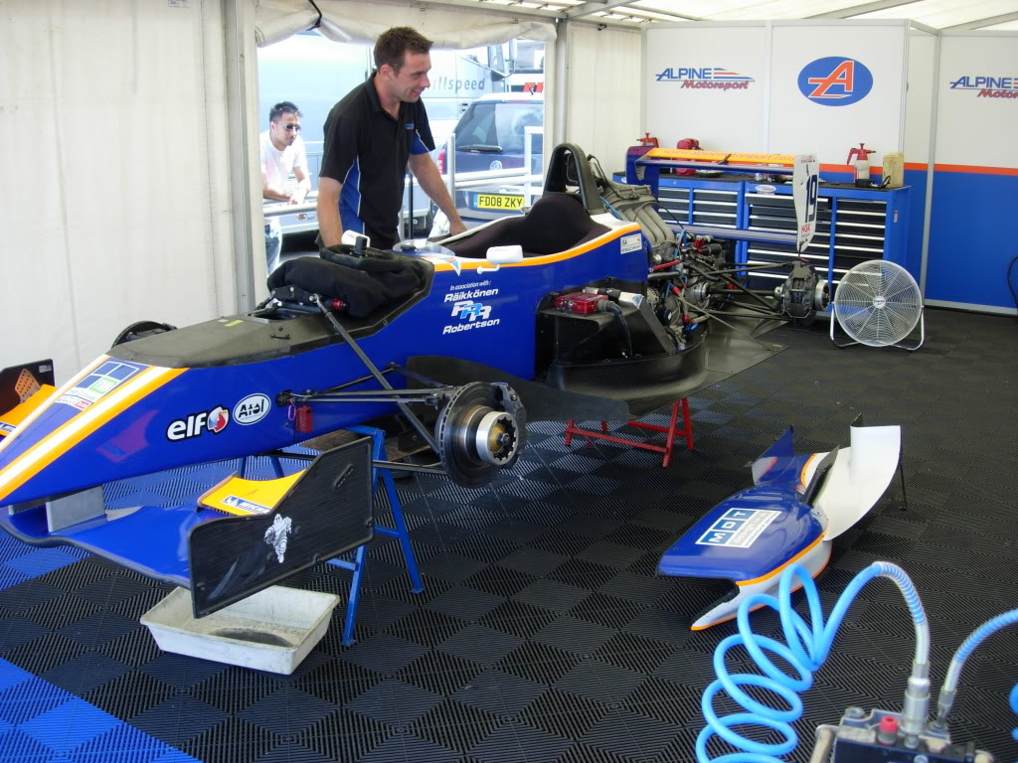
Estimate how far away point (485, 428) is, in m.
2.814
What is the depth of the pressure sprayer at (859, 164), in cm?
743.0
